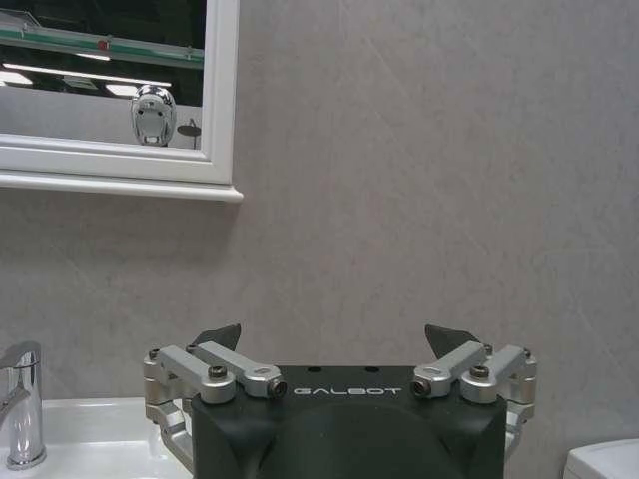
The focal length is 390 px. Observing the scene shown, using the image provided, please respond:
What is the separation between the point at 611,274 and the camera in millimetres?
902

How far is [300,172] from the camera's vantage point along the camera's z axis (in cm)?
74.7

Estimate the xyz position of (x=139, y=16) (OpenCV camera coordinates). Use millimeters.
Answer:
(-271, -350, 600)

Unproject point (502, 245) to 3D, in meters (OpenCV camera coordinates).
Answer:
(0.408, 0.009, 0.843)

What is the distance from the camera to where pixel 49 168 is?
0.560 meters

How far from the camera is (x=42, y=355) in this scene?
67.6 cm

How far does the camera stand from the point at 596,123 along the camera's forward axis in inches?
34.08

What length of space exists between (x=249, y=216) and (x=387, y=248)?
284 mm

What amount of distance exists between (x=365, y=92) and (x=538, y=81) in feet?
1.283

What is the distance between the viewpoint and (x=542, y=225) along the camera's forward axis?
859mm

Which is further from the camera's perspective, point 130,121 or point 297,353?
point 297,353

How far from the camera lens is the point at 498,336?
2.809ft

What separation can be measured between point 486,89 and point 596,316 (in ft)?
1.921

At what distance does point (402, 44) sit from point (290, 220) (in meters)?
0.414

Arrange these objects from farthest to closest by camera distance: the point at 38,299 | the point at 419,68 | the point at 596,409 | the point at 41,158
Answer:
the point at 596,409 > the point at 419,68 > the point at 38,299 > the point at 41,158

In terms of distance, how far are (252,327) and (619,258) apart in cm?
85.6

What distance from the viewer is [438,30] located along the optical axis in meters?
0.779

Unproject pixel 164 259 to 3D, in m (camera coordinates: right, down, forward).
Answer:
(-0.272, 0.032, 0.706)

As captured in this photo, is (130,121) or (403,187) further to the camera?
(403,187)

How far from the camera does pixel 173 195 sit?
1.970ft

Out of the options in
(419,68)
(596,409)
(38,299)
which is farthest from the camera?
(596,409)

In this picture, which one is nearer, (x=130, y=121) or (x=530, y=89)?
(x=130, y=121)

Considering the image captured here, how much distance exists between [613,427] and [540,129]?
0.736 meters
